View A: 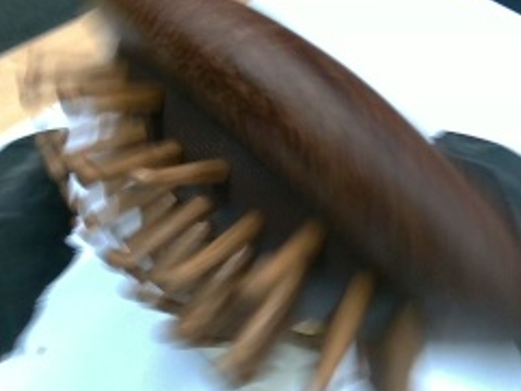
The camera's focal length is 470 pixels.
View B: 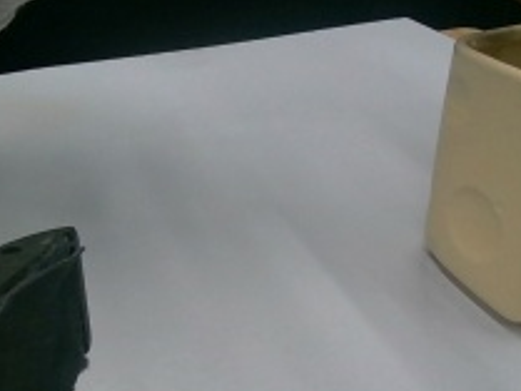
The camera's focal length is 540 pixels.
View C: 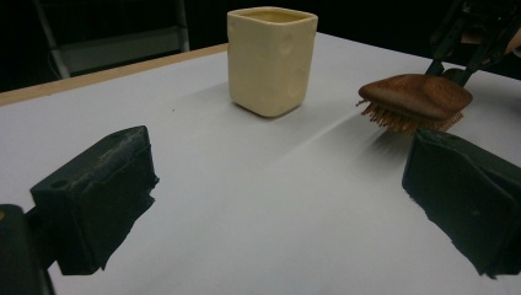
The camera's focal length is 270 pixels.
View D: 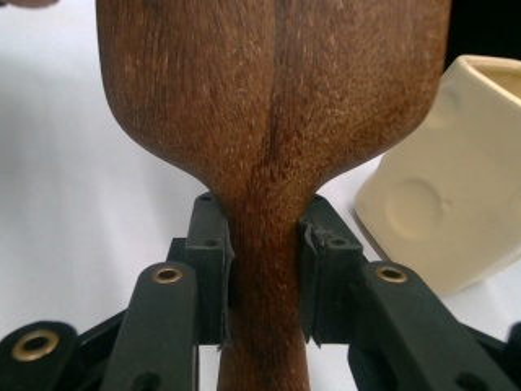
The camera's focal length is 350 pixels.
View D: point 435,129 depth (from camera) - 184 mm.
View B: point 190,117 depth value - 419 mm.
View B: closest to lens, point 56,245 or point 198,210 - Point 56,245.
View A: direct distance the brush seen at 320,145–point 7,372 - 242 mm.
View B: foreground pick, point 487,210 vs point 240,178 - Point 487,210.
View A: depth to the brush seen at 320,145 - 62 mm.
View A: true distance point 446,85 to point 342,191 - 374 mm.
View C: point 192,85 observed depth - 397 mm.
